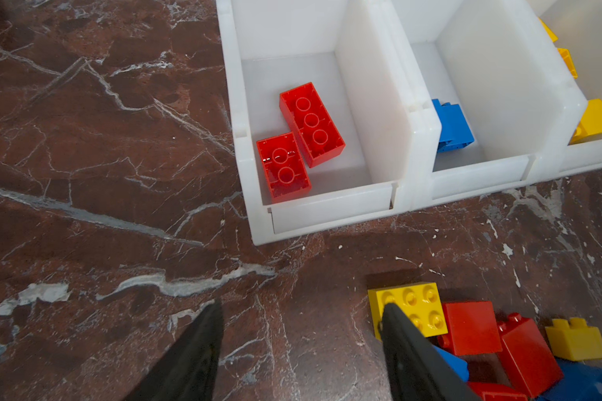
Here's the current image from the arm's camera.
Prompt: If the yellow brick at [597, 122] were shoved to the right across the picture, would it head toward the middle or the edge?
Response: the edge

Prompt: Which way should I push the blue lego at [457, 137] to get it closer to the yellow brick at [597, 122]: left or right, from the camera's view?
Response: right

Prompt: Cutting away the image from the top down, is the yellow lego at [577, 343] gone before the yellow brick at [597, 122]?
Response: no

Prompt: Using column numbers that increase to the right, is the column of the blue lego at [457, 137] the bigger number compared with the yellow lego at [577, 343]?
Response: no

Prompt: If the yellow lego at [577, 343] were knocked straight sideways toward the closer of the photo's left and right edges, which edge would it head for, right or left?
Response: right

